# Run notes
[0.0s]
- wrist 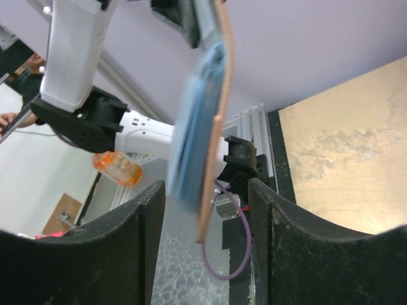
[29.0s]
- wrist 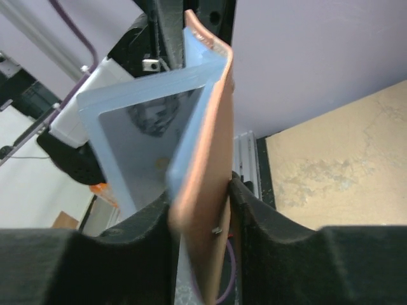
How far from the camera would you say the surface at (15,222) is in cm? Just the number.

220.4

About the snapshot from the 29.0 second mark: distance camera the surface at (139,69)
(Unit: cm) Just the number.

29.9

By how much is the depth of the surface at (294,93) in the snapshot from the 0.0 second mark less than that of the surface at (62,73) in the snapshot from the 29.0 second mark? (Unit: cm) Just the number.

12.9

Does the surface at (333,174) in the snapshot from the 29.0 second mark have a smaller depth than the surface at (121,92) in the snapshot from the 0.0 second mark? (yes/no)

yes

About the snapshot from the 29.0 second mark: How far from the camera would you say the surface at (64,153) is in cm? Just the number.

39.9

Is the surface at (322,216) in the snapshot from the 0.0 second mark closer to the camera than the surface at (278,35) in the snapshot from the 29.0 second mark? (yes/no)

yes

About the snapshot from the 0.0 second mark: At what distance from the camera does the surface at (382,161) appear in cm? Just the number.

44.8

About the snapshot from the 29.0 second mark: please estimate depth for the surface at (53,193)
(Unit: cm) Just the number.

260.3

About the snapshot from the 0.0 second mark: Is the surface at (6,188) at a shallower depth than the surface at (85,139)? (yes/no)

no

